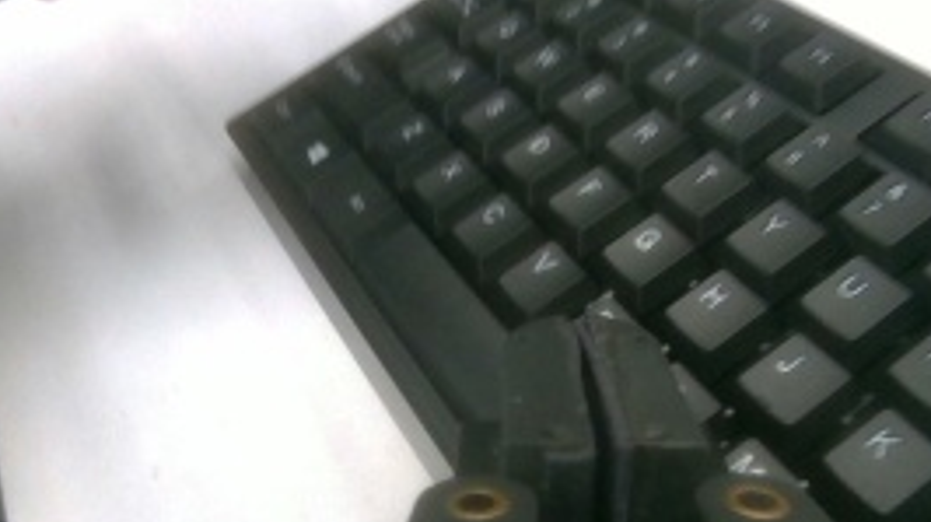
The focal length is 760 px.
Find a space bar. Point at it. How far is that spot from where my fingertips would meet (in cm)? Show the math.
Where the fingertips would meet: pixel (566, 370), depth: about 11.2 cm
Space bar: pixel (453, 334), depth: about 15.1 cm
Forward = object depth - fingertip depth = 15.1 - 11.2 = 3.9 cm
Right of the fingertips: about -1.9 cm
Down from the fingertips: about -0.5 cm
Distance = sqrt(forward^2 + right^2 + down^2) = sqrt(3.9^2 + (-1.9)^2 + (-0.5)^2) = 4.4 cm
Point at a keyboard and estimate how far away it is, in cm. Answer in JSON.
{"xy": [603, 141], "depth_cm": 17.1}
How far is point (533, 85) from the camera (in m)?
0.183
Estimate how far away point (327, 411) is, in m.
0.169
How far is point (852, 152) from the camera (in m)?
0.148
